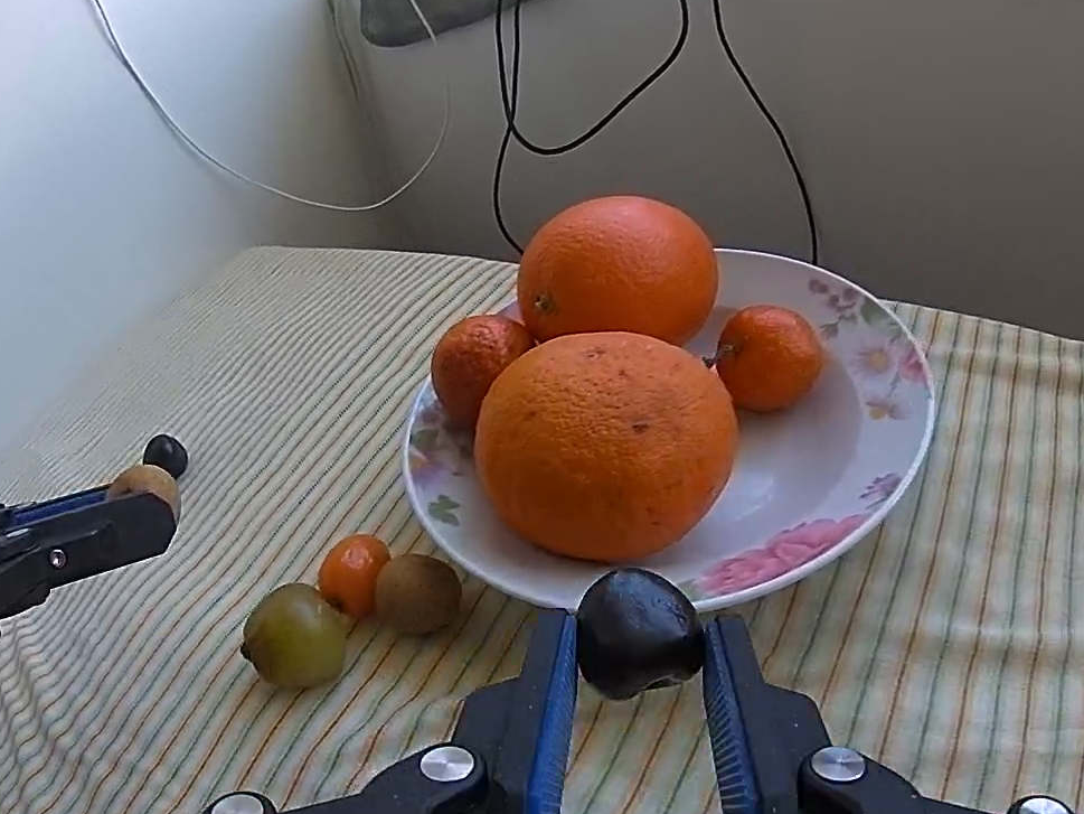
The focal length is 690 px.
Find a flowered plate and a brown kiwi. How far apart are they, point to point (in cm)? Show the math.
Flowered plate: at (817, 471), depth ~ 21.0 cm
Brown kiwi: at (418, 588), depth ~ 19.5 cm
Offset in the image plane ~ 12.6 cm
Depth offset = 21.0 - 19.5 = 1.5 cm
Distance = sqrt(offset in the image plane**2 + depth offset**2) = sqrt(12.6**2 + 1.5**2) = 12.7 cm
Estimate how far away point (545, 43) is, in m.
0.45
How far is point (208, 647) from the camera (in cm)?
20.7
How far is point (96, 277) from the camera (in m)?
0.39
